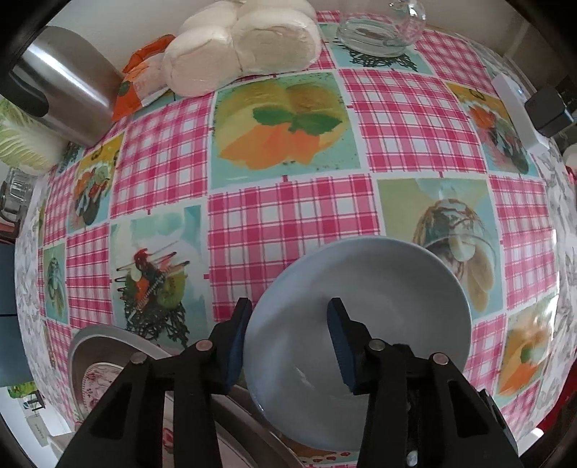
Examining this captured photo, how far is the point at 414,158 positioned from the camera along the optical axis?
0.463ft

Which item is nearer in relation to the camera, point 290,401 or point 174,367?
point 174,367

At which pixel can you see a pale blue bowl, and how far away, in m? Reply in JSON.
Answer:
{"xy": [379, 299], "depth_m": 0.110}

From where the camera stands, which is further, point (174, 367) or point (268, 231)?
point (268, 231)

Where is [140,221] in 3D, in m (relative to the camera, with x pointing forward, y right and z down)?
(0.168, -0.134, -0.024)

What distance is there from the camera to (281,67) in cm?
15.5

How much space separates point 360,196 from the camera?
0.476ft

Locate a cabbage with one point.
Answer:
(22, 144)

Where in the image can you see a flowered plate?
(97, 374)

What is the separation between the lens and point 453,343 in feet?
0.28

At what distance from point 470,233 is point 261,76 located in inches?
9.14

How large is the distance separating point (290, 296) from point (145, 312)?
0.468 feet

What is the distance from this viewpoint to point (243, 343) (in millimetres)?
90

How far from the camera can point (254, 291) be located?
0.488ft

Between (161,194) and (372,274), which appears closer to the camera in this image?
(372,274)

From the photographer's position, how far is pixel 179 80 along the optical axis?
142 millimetres

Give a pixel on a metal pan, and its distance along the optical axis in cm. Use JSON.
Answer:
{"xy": [108, 342], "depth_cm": 9.9}

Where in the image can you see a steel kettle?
(65, 94)

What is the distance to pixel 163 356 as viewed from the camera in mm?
92

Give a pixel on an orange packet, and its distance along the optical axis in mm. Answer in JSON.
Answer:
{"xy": [137, 86], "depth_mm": 154}

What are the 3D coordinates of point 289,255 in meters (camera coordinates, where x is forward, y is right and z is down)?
(0.148, 0.001, 0.005)

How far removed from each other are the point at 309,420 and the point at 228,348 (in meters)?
0.07

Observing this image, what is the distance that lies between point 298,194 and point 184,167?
0.334ft
